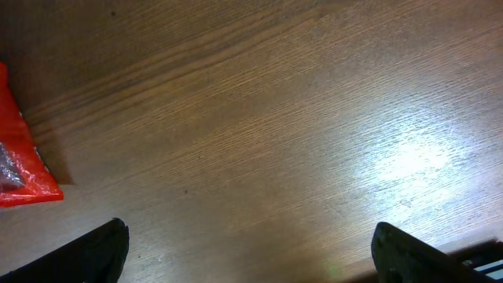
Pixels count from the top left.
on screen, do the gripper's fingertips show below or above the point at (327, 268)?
Above.

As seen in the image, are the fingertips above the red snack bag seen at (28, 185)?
No.

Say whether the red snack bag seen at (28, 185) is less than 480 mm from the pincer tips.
Yes.

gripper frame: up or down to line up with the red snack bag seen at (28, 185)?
Down.

